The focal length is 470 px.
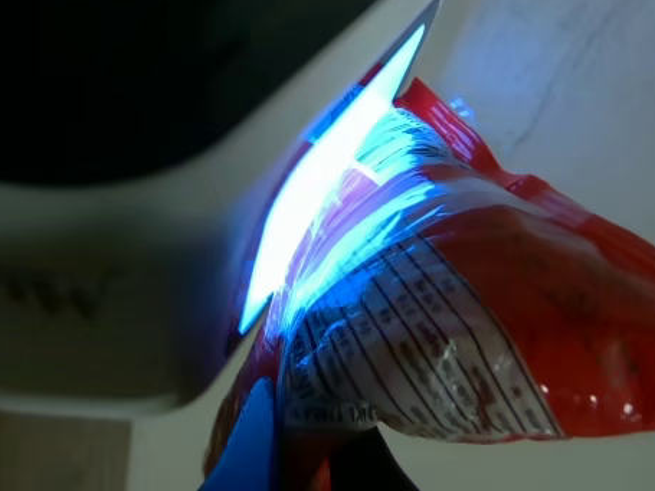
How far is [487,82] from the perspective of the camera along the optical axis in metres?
0.162

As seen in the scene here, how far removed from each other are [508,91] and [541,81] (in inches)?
0.41

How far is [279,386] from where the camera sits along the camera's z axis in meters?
0.077

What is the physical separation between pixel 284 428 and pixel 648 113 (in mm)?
162

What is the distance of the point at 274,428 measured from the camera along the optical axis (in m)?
0.072

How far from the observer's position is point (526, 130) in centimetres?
16.9

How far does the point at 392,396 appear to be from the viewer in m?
0.070

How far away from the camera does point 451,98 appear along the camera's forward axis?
16.6 centimetres

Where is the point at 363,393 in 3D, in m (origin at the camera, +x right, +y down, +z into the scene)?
(0.005, 0.022, 0.071)

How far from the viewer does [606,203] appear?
0.588 ft

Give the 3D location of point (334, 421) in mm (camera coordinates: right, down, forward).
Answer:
(1, 27, 71)

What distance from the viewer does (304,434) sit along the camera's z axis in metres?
0.070

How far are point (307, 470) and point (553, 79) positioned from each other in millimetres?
148

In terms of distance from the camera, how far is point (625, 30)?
0.492 ft

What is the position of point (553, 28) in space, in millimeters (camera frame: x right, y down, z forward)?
(71, -69, 152)
